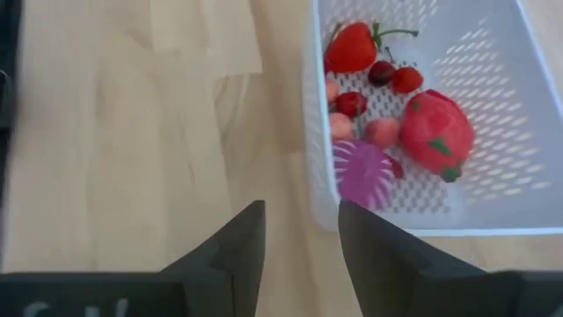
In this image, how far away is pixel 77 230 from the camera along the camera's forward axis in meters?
0.192

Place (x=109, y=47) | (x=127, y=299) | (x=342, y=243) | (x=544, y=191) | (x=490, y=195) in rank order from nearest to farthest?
(x=127, y=299) < (x=342, y=243) < (x=544, y=191) < (x=490, y=195) < (x=109, y=47)

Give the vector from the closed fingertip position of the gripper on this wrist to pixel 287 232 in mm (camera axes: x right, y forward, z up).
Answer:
(-5, 100, -35)

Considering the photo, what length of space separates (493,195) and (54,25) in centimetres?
38.5

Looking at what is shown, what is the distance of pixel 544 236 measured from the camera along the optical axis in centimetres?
23.3

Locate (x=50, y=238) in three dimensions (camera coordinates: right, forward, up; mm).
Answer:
(-153, 188, -52)

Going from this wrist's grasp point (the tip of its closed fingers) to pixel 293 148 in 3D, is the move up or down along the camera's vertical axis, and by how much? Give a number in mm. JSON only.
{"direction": "up", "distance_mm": 28}

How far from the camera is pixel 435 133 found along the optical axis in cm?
19.9

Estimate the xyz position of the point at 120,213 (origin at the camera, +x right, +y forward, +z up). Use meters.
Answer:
(-0.112, 0.199, -0.037)

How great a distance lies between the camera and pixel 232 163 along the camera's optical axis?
0.728ft

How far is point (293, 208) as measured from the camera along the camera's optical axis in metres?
0.216

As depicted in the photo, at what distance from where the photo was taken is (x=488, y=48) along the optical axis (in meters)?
0.225

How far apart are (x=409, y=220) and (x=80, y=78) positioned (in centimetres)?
28.6

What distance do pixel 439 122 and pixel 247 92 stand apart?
0.150m

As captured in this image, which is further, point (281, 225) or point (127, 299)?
point (281, 225)

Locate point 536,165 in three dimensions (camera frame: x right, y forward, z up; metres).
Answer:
(0.175, 0.191, -0.004)

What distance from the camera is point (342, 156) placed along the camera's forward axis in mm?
191

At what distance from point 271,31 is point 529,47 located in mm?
201

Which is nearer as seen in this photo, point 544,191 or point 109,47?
point 544,191

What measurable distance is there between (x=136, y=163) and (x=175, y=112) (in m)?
0.050

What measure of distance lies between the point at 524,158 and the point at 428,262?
7.80 inches

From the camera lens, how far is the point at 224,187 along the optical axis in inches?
8.45

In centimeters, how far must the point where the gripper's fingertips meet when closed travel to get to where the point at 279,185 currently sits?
11.2

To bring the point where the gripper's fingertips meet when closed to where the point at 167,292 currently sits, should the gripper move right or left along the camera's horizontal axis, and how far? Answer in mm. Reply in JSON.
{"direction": "left", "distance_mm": 24}

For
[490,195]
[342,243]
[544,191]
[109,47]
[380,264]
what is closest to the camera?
[380,264]

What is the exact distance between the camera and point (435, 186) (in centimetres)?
23.2
